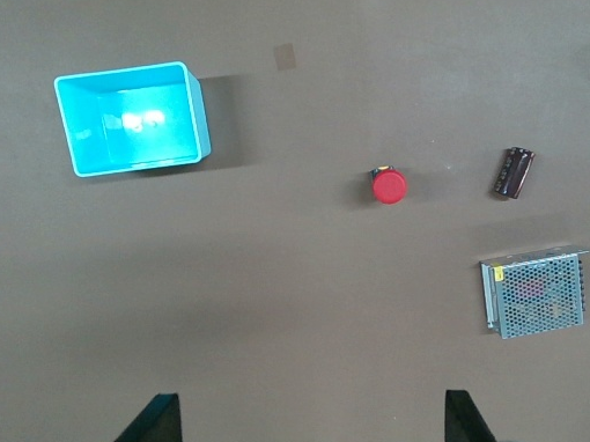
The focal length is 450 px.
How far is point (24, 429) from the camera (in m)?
0.63
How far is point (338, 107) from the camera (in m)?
0.56
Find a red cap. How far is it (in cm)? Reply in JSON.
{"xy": [390, 184], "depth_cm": 50.4}
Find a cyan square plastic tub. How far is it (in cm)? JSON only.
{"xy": [130, 118], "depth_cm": 55.3}
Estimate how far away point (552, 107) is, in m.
0.56
